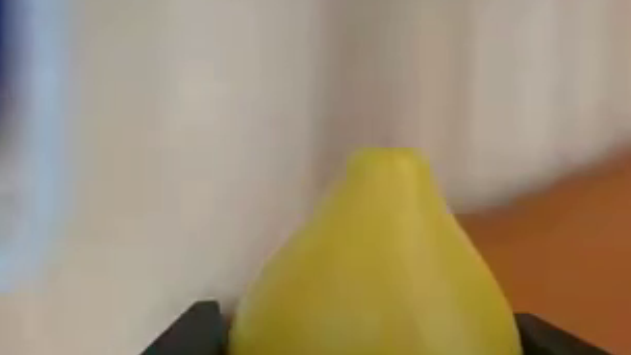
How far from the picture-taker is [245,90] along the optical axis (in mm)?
250

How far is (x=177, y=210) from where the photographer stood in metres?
0.251

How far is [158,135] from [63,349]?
90 millimetres

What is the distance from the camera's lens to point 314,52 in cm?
24.9

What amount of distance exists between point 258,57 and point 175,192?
0.191ft

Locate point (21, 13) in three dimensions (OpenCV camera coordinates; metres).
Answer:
(-0.107, -0.059, 0.249)

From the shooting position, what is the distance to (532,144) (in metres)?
0.249

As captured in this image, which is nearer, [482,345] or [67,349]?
[482,345]

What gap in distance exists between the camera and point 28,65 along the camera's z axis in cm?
25.0

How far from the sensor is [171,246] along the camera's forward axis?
25.1 centimetres

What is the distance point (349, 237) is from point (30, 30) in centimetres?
20.2

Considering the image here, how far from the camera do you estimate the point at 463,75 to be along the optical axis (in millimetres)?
249

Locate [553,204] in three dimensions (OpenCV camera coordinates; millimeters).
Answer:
(84, 10, 238)

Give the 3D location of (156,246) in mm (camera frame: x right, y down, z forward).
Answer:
(-59, 26, 251)

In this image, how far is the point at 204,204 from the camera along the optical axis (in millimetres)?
251

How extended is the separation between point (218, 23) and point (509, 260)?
0.135 metres

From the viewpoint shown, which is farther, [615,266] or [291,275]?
[615,266]

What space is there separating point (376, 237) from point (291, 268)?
13mm

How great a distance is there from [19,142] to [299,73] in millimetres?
107

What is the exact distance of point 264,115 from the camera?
25.0 cm

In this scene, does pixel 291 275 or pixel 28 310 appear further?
pixel 28 310
